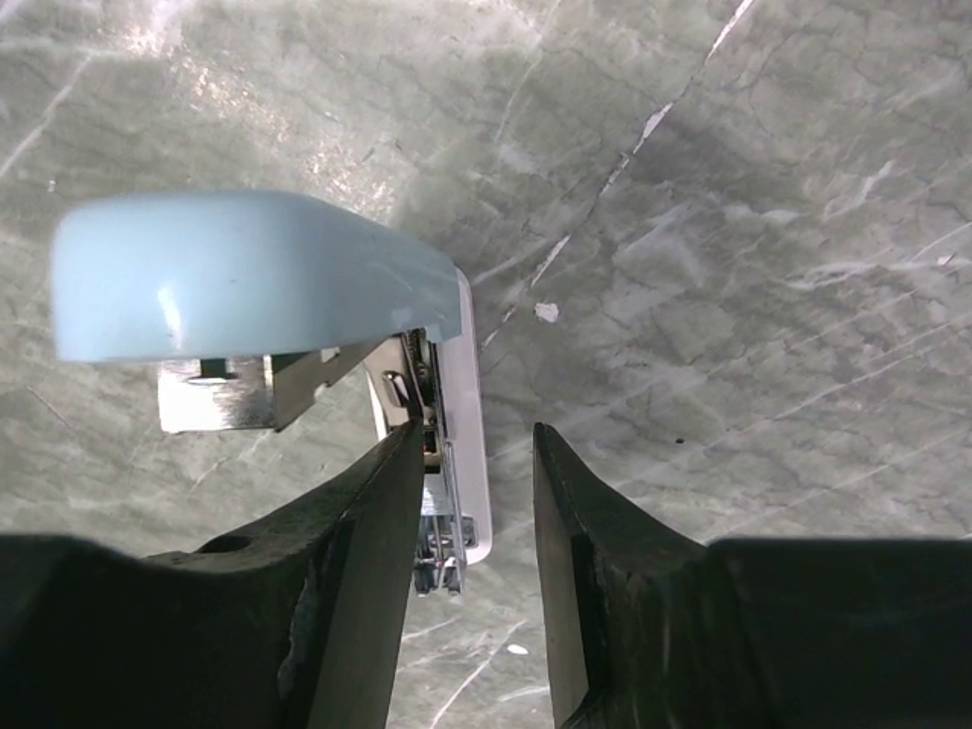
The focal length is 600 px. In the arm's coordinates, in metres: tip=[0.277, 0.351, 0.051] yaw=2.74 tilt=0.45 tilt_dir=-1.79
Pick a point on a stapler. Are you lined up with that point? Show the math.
Stapler: pixel (251, 280)
Going straight down, the gripper lands at: (490, 373)
Error right in the image ≈ -0.010 m
Error up in the image ≈ 0.063 m
Image right, in the arm's axes = (cos(yaw), sin(yaw)) = (cos(2.74), sin(2.74)) = (-0.920, 0.391)
Image up, in the arm's axes = (-sin(yaw), cos(yaw)) = (-0.391, -0.920)
Move = error right × image right + error up × image up = -0.010 × (-0.920, 0.391) + 0.063 × (-0.391, -0.920) = (-0.015, -0.062) m
New position = tip + move = (0.277, 0.351) + (-0.015, -0.062) = (0.262, 0.289) m
Distance to move = √((-0.015)² + (-0.062)²) = 0.064 m
Lined up (within 0.02 m)? 0.064 ≥ 0.02, so no
